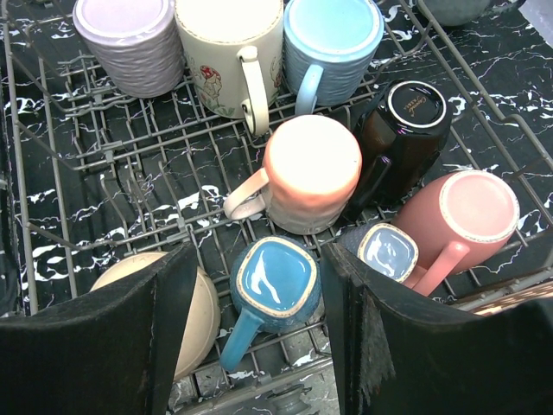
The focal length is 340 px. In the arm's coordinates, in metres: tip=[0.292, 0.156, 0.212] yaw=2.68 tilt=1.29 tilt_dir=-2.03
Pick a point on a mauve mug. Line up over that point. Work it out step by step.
Mauve mug: pixel (131, 35)
Going straight down, the gripper lands at: (262, 286)
Error right in the picture ≈ -0.128 m
Error up in the picture ≈ 0.242 m
Picture right, in the arm's axes = (cos(yaw), sin(yaw)) = (cos(2.68), sin(2.68)) = (-0.895, 0.445)
Picture up, in the arm's axes = (-sin(yaw), cos(yaw)) = (-0.445, -0.895)
Move = error right × picture right + error up × picture up = -0.128 × (-0.895, 0.445) + 0.242 × (-0.445, -0.895) = (0.007, -0.274) m
Goal = tip + move = (0.292, 0.156) + (0.007, -0.274) = (0.299, -0.118) m
Length of the move = √(0.007² + (-0.274)²) = 0.274 m
Already lined up (within 0.02 m)? 0.274 ≥ 0.02, so no
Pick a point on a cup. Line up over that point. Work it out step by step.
Cup: pixel (308, 176)
Going straight down, the gripper lands at: (262, 286)
Error right in the picture ≈ 0.035 m
Error up in the picture ≈ 0.087 m
Picture right, in the arm's axes = (cos(yaw), sin(yaw)) = (cos(2.68), sin(2.68)) = (-0.895, 0.445)
Picture up, in the arm's axes = (-sin(yaw), cos(yaw)) = (-0.445, -0.895)
Move = error right × picture right + error up × picture up = 0.035 × (-0.895, 0.445) + 0.087 × (-0.445, -0.895) = (-0.070, -0.062) m
Goal = tip + move = (0.292, 0.156) + (-0.070, -0.062) = (0.222, 0.094) m
Length of the move = √((-0.070)² + (-0.062)²) = 0.094 m
Already lined up (within 0.02 m)? 0.094 ≥ 0.02, so no
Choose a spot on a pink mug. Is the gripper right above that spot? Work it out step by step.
Pink mug: pixel (461, 218)
Going straight down, the gripper lands at: (262, 286)
Error right in the picture ≈ 0.145 m
Error up in the picture ≈ 0.048 m
Picture right, in the arm's axes = (cos(yaw), sin(yaw)) = (cos(2.68), sin(2.68)) = (-0.895, 0.445)
Picture up, in the arm's axes = (-sin(yaw), cos(yaw)) = (-0.445, -0.895)
Move = error right × picture right + error up × picture up = 0.145 × (-0.895, 0.445) + 0.048 × (-0.445, -0.895) = (-0.151, 0.022) m
Goal = tip + move = (0.292, 0.156) + (-0.151, 0.022) = (0.141, 0.178) m
Length of the move = √((-0.151)² + 0.022²) = 0.153 m
Lined up (within 0.02 m)? 0.153 ≥ 0.02, so no
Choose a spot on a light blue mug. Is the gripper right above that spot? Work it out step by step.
Light blue mug: pixel (333, 36)
Going straight down, the gripper lands at: (262, 286)
Error right in the picture ≈ 0.067 m
Error up in the picture ≈ 0.243 m
Picture right, in the arm's axes = (cos(yaw), sin(yaw)) = (cos(2.68), sin(2.68)) = (-0.895, 0.445)
Picture up, in the arm's axes = (-sin(yaw), cos(yaw)) = (-0.445, -0.895)
Move = error right × picture right + error up × picture up = 0.067 × (-0.895, 0.445) + 0.243 × (-0.445, -0.895) = (-0.168, -0.188) m
Goal = tip + move = (0.292, 0.156) + (-0.168, -0.188) = (0.124, -0.032) m
Length of the move = √((-0.168)² + (-0.188)²) = 0.252 m
Lined up (within 0.02 m)? 0.252 ≥ 0.02, so no
